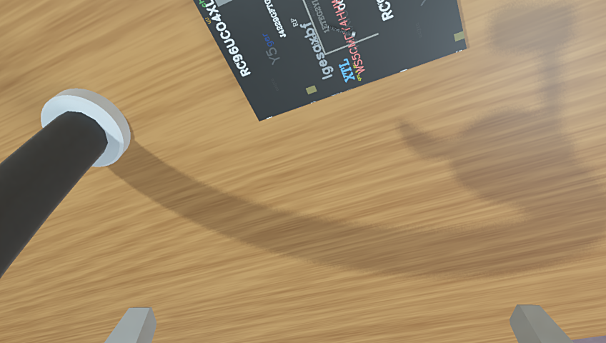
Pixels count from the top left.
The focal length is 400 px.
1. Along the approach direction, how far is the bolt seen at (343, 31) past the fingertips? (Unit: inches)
11 inches
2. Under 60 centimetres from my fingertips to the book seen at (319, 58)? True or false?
true
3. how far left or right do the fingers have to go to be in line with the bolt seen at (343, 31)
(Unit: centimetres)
right by 3 centimetres
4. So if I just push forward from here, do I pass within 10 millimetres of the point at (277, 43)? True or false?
false
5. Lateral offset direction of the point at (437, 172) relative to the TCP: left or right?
right
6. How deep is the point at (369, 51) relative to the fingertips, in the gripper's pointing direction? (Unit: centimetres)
27 centimetres
